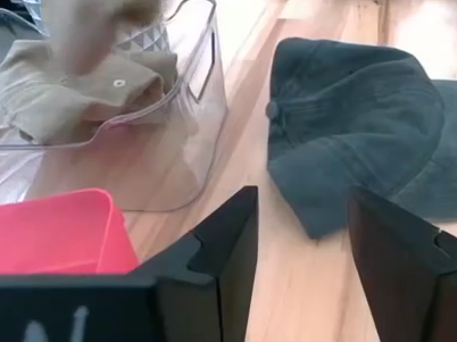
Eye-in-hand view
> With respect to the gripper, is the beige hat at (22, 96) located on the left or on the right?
left
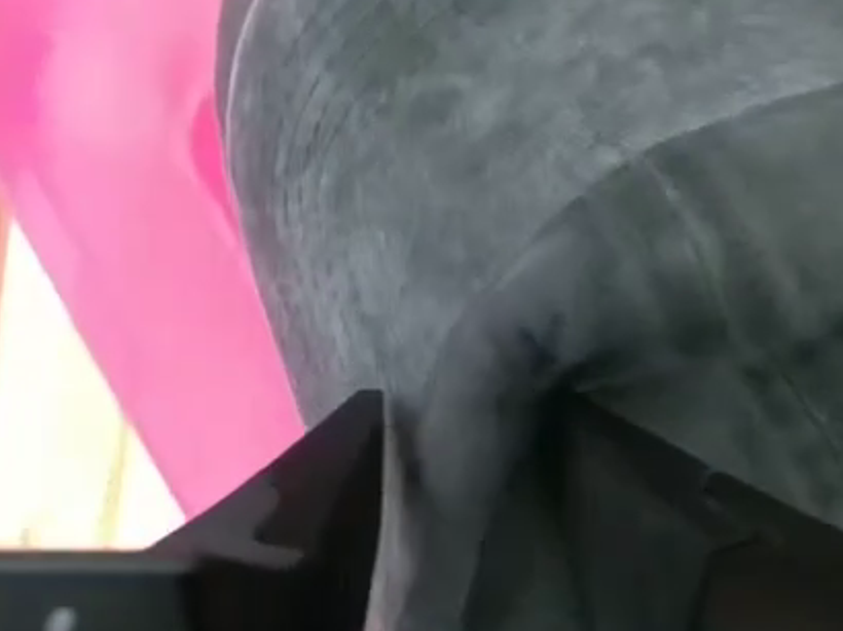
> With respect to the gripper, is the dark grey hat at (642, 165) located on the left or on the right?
right
